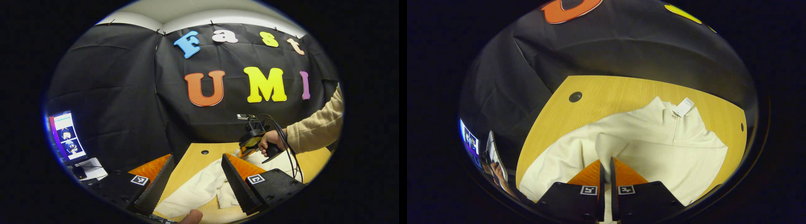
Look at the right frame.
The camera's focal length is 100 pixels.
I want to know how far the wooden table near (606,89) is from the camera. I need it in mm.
347 mm
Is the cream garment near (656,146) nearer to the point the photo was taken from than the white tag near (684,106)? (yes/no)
yes
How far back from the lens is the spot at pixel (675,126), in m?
0.225 m
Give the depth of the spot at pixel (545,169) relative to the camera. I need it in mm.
192 mm
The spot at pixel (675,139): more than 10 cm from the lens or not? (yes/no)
yes
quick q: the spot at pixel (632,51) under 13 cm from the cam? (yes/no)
no
